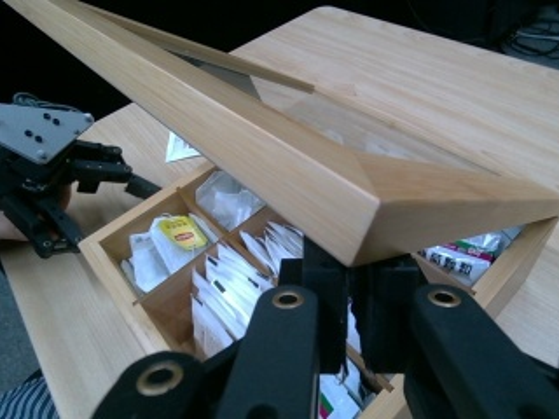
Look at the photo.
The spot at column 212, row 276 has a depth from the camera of 10 in.
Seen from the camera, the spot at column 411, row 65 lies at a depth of 19 in.
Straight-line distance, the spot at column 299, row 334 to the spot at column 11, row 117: 12 in.
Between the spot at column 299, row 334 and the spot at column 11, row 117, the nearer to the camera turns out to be the spot at column 299, row 334.
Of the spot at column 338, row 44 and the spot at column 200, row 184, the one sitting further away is the spot at column 338, row 44.
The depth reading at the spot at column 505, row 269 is 8 in.
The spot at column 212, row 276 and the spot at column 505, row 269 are 7 in apart.
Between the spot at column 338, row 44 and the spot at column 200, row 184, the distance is 15 in.
